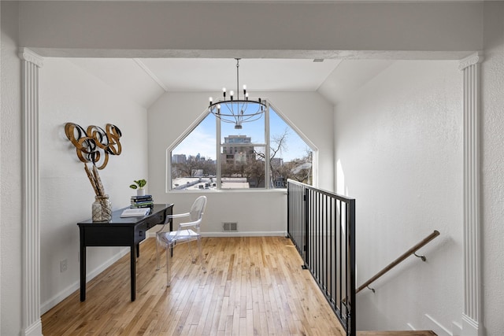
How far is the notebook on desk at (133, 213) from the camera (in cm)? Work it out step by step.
Edge pixels: (121, 213), (149, 212)
Real size ≈ 32.0 cm
Apparent size = sqrt((149 - 121)^2 + (213 - 212)^2) = 28 px
Focal length ≈ 280 px
Distance = focal length * real size / apparent size = 280 * 32.0 / 28 = 320.0 cm
